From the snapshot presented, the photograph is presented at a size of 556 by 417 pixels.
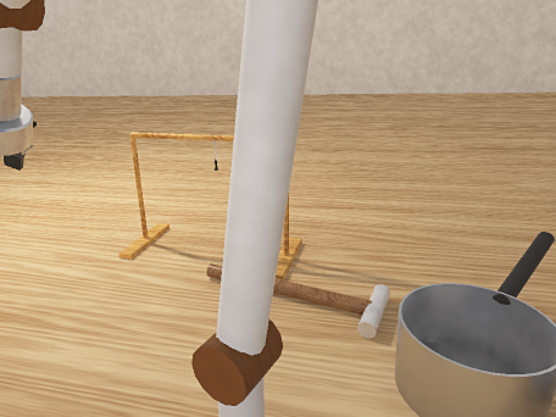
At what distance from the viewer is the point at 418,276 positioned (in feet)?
2.591

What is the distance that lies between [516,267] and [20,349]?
2.326 feet

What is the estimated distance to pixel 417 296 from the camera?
0.576 metres

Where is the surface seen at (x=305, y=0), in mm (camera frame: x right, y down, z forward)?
(15, -119, 241)

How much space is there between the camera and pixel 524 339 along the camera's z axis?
0.551m

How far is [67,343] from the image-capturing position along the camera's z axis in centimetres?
61.1

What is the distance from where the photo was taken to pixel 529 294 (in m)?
0.736

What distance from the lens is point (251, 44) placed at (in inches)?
9.93

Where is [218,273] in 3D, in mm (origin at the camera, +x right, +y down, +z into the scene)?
(-108, 117, 762)

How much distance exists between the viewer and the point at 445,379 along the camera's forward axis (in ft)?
1.505

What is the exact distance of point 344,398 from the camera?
525mm

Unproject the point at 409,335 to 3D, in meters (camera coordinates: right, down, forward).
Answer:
(0.145, 0.142, 0.490)

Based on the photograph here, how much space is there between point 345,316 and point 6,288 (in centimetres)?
60.5

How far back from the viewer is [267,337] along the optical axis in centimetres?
37.9
